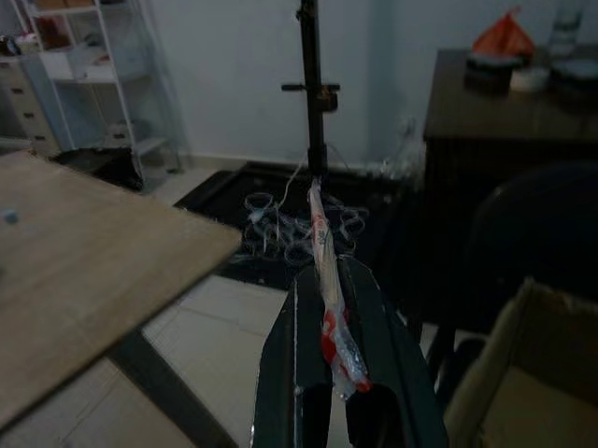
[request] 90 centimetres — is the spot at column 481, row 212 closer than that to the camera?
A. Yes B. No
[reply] A
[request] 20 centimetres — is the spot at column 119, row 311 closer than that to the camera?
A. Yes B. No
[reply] B
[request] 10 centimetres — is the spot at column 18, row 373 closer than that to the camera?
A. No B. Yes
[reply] A
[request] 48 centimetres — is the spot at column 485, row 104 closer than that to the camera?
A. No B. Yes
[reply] A
